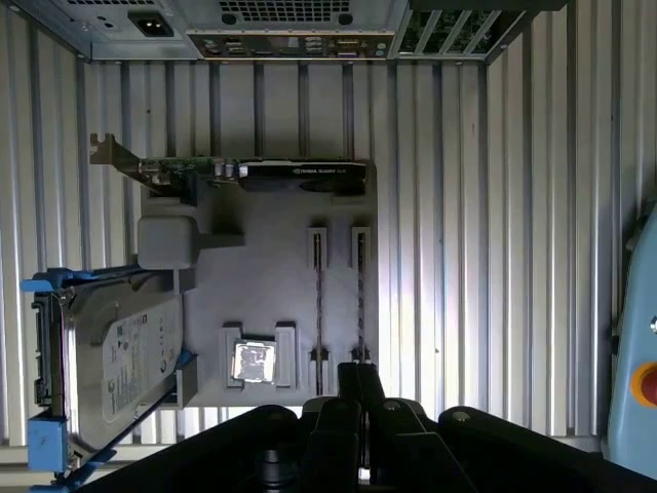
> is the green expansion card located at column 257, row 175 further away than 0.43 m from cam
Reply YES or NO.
NO.
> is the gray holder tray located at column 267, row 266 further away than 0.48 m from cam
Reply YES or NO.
NO.
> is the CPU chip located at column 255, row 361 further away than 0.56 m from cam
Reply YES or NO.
NO.
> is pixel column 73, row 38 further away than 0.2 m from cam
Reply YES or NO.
YES.
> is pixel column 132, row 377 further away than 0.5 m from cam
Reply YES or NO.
NO.
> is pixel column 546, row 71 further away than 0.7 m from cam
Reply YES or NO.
NO.
